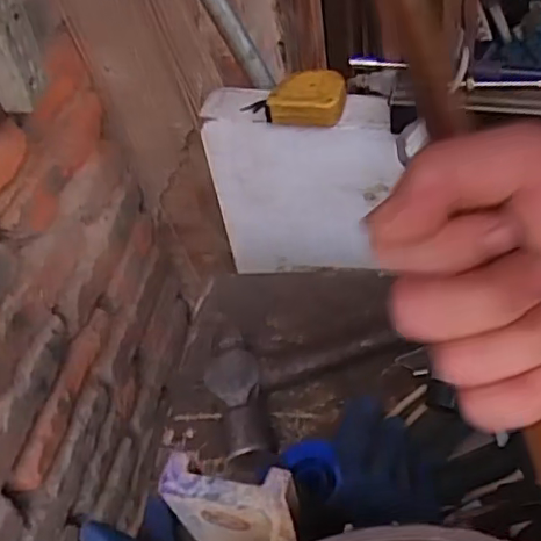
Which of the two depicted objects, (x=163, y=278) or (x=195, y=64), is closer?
(x=195, y=64)

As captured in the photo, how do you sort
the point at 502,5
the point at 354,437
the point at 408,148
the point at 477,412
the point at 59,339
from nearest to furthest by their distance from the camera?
the point at 477,412 < the point at 354,437 < the point at 408,148 < the point at 59,339 < the point at 502,5

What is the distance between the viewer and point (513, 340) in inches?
7.97

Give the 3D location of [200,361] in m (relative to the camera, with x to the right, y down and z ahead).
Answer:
(-0.063, 0.085, 0.637)

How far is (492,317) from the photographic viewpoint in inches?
7.99

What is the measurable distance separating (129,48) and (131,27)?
0.025m

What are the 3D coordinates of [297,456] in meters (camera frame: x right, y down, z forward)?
(0.022, 0.141, 0.503)

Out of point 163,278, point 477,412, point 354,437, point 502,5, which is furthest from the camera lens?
point 502,5

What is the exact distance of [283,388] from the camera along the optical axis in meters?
0.591

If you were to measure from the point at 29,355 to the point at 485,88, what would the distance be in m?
0.521

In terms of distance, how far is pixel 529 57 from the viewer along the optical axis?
1.680m

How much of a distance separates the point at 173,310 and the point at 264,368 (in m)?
0.534

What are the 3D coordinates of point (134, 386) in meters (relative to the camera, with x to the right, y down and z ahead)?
(-0.185, 0.160, 0.954)

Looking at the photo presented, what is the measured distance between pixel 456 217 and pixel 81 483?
2.417 ft

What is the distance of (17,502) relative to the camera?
0.722m

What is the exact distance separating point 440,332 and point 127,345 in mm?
744

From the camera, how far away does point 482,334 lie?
0.672ft

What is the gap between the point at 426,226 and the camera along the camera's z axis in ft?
0.659

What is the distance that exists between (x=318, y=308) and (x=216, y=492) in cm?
36.1

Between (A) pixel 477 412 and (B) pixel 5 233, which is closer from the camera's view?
(A) pixel 477 412

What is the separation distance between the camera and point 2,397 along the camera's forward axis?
682 millimetres

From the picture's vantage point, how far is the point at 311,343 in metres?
0.611

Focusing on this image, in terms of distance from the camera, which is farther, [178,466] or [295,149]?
[295,149]
